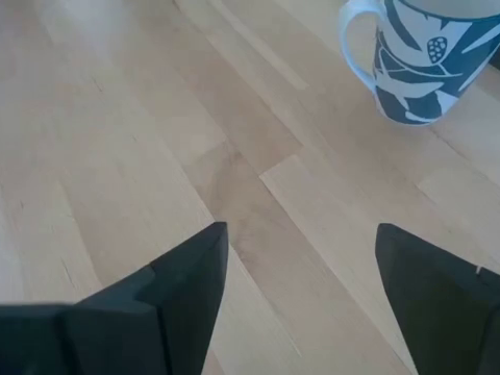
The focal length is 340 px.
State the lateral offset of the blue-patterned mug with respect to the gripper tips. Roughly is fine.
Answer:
Right: 9 cm
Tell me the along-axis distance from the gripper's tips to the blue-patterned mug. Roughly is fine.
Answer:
Approximately 13 cm
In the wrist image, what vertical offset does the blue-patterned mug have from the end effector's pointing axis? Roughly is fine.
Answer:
Up: 7 cm
